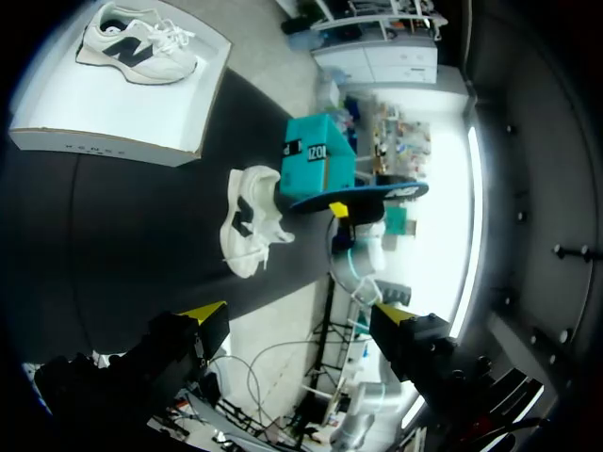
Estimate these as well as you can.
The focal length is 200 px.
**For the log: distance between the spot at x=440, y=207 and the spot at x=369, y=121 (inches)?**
74.0 inches

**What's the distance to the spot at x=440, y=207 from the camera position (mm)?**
2647 millimetres

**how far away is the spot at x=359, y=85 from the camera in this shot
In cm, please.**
264.7 centimetres

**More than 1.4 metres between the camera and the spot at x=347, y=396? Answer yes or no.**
Yes

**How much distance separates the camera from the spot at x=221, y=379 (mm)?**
962 millimetres

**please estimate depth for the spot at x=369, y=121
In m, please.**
2.912 metres

